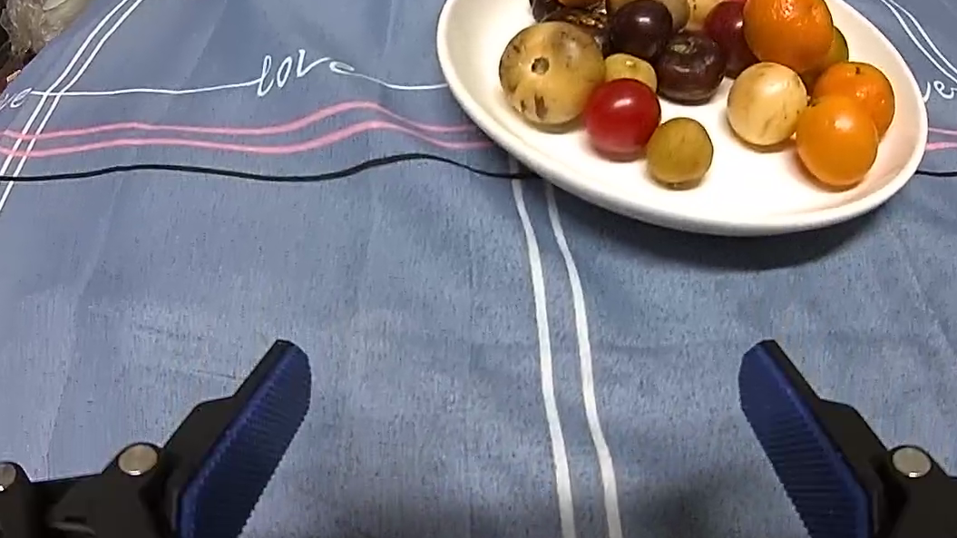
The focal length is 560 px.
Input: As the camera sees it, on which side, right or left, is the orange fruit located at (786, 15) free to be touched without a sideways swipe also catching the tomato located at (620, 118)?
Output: Right
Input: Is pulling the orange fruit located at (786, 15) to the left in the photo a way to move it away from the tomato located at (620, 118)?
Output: No
